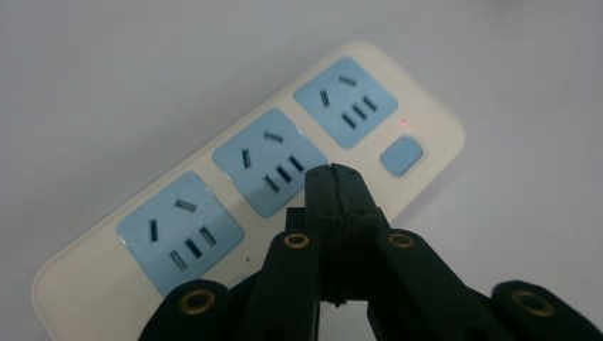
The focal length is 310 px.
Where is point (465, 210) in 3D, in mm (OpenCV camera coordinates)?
(81, 20, 149)

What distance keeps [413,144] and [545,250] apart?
0.087 metres

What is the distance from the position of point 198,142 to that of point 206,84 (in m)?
0.034

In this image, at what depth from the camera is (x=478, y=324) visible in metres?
0.048

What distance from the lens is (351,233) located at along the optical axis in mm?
78

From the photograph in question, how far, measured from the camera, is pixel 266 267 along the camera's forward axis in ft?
0.204

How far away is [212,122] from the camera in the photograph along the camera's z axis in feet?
0.512

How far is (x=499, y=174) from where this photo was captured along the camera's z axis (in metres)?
0.156

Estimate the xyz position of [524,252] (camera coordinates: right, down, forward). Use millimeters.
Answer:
(106, 39, 144)

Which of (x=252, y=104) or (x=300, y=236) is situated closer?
(x=300, y=236)

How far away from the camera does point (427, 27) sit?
18.4 cm

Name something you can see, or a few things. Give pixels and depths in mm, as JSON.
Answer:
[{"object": "blue switch", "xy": [401, 155], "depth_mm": 125}]

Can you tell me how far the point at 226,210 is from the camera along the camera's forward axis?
112 mm

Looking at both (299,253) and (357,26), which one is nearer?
(299,253)

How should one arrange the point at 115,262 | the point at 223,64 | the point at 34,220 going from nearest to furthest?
the point at 115,262, the point at 34,220, the point at 223,64

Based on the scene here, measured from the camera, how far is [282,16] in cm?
18.1

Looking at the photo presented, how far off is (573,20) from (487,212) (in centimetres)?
14.6

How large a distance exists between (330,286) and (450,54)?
159mm
